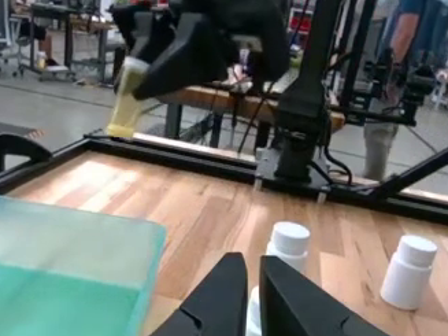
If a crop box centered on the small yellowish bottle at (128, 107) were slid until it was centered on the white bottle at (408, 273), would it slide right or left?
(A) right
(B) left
A
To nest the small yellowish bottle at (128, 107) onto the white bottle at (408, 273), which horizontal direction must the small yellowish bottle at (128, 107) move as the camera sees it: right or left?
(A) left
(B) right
B
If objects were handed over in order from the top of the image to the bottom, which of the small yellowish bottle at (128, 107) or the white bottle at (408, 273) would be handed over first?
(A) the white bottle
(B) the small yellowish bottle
B
